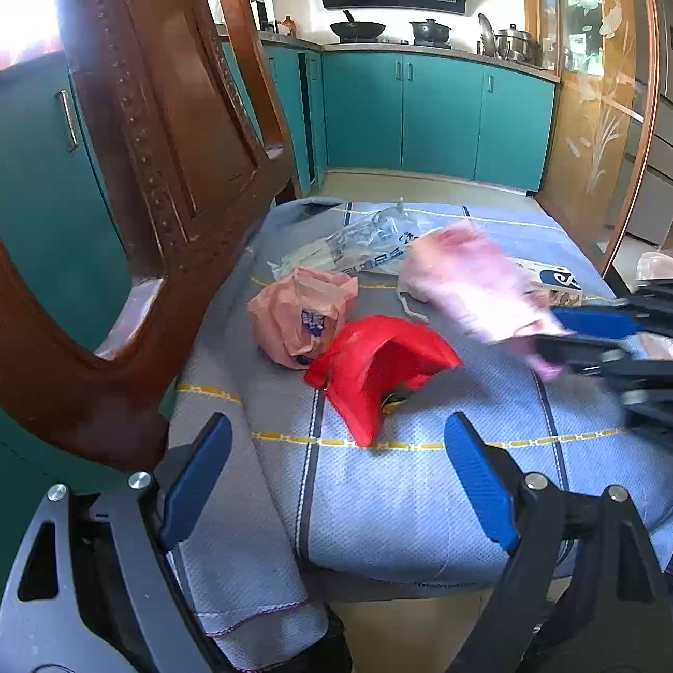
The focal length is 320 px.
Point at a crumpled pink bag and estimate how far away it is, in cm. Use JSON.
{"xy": [298, 311], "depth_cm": 20.6}
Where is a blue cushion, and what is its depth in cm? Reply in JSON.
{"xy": [402, 497], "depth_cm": 16.0}
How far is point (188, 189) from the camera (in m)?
0.173
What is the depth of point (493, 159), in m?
1.401
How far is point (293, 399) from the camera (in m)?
0.211
